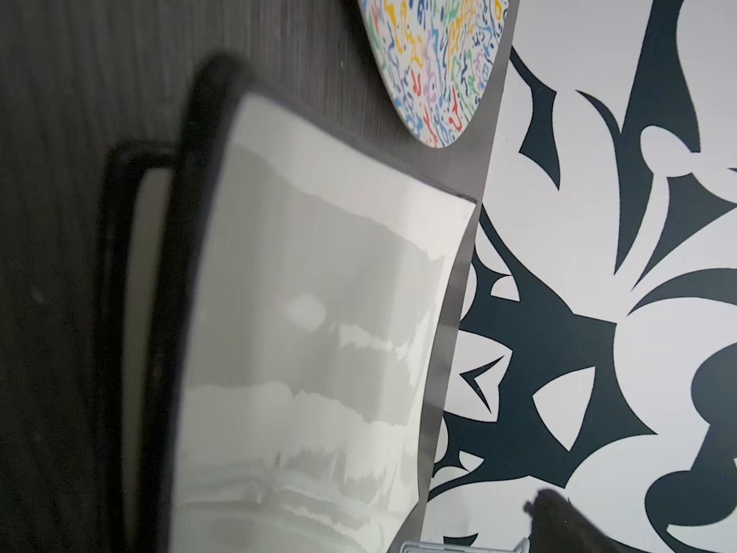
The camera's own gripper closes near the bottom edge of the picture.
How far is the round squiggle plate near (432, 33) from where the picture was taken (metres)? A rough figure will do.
0.18 m
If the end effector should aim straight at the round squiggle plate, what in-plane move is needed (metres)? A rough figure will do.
right by 0.03 m, up by 0.12 m
